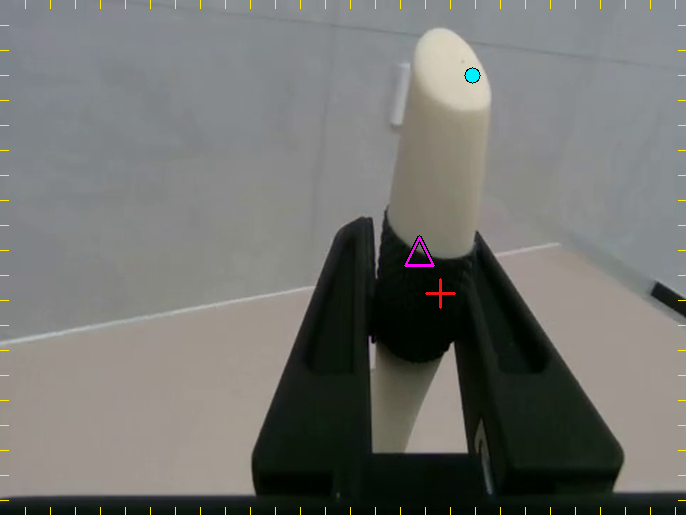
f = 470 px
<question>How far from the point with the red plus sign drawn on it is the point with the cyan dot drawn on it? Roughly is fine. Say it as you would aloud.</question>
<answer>four centimetres</answer>
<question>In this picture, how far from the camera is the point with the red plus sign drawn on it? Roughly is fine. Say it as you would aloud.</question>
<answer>nine centimetres</answer>
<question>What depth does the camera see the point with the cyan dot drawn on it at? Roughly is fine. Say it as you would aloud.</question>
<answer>eight centimetres</answer>
